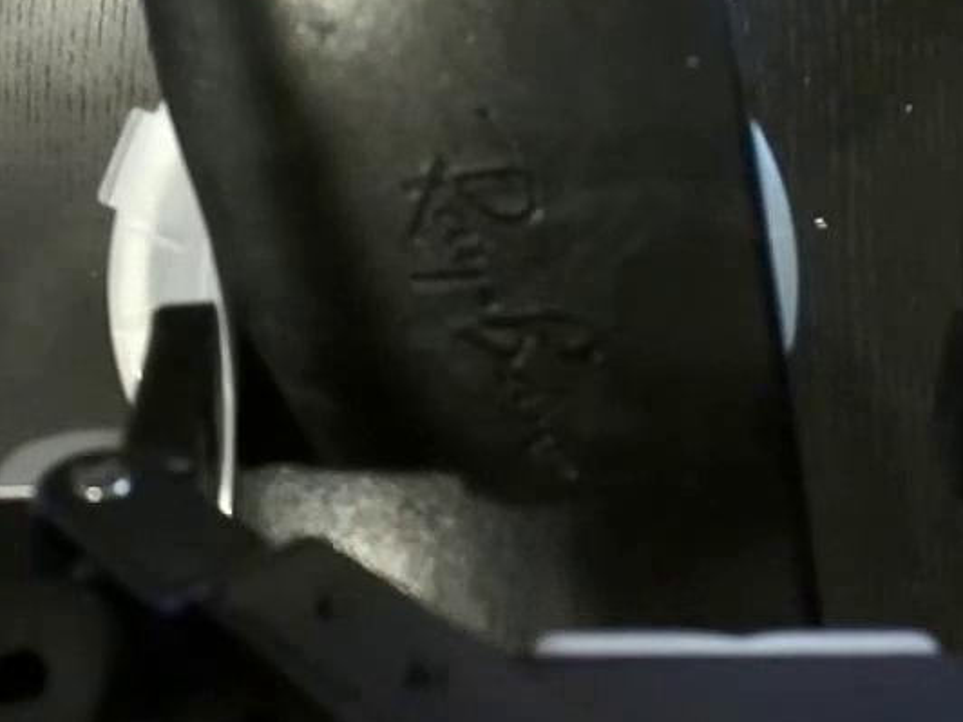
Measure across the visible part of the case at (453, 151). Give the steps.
Real size ≈ 6.1 cm
Opposite edges: (202, 195), (746, 102)
Size in pixels = √((746 − 202)² + (195 − 102)²) = 552 px
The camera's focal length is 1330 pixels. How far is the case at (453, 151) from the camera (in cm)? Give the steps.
Distance = focal length × real size ÷ size in pixels = 1330 × 6.1 ÷ 552 = 14.7 cm
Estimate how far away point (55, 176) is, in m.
0.422
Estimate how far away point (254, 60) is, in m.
0.146
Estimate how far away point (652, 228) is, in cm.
14.4
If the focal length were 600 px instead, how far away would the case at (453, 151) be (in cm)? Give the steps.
Distance = focal length × real size ÷ size in pixels = 600 × 6.1 ÷ 552 = 6.6 cm
